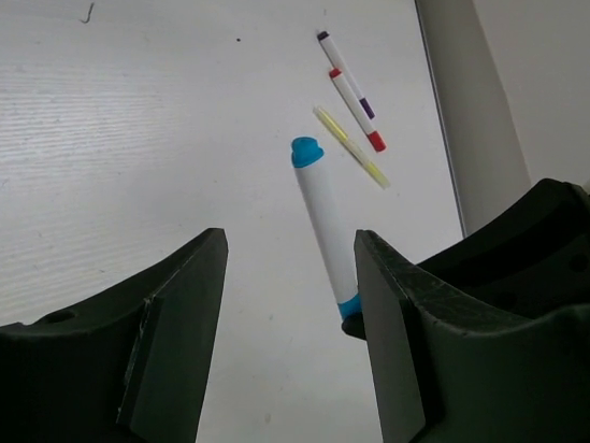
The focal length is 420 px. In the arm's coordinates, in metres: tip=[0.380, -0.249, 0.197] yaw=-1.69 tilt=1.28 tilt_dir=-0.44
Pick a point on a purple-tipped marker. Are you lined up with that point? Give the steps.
Purple-tipped marker: at (326, 40)
Where the gripper would land if it went straight down: (92, 266)
Offset right in the image ≈ 0.222 m
Offset up in the image ≈ 0.268 m
Image right, in the arm's axes = (cos(yaw), sin(yaw)) = (cos(-1.69), sin(-1.69)) = (-0.119, -0.993)
Image up, in the arm's axes = (-sin(yaw), cos(yaw)) = (0.993, -0.119)
Move = offset right × image right + offset up × image up = 0.222 × (-0.119, -0.993) + 0.268 × (0.993, -0.119) = (0.240, -0.252) m
Target = tip + move = (0.380, -0.249) + (0.240, -0.252) = (0.620, -0.501) m
Length of the move = √(0.240² + (-0.252)²) = 0.348 m
Lined up (within 0.02 m)? 0.348 ≥ 0.02, so no
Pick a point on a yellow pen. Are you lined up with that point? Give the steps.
Yellow pen: at (332, 126)
Where the gripper would land if it went straight down: (92, 266)
Offset right in the image ≈ 0.238 m
Offset up in the image ≈ 0.167 m
Image right, in the arm's axes = (cos(yaw), sin(yaw)) = (cos(-1.69), sin(-1.69)) = (-0.119, -0.993)
Image up, in the arm's axes = (-sin(yaw), cos(yaw)) = (0.993, -0.119)
Move = offset right × image right + offset up × image up = 0.238 × (-0.119, -0.993) + 0.167 × (0.993, -0.119) = (0.138, -0.256) m
Target = tip + move = (0.380, -0.249) + (0.138, -0.256) = (0.518, -0.505) m
Length of the move = √(0.138² + (-0.256)²) = 0.291 m
Lined up (within 0.02 m)? 0.291 ≥ 0.02, so no
